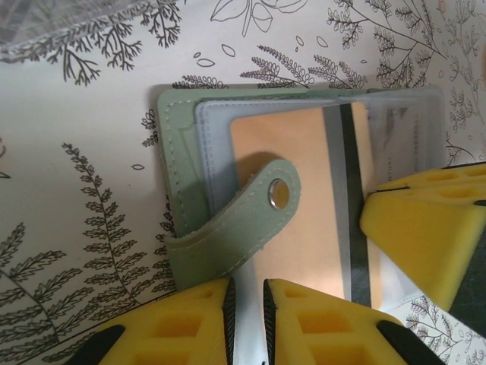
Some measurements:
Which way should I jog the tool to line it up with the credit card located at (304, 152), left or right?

right

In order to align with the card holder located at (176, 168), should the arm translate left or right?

left

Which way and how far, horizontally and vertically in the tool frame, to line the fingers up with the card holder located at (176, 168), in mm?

22 to the left, 37 up

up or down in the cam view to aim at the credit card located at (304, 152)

up

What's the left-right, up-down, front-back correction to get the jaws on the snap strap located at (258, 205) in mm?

2 to the right, 26 up, 10 forward

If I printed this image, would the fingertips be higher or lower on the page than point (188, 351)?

higher

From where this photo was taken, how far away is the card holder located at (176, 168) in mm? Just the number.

87

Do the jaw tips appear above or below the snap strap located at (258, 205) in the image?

below

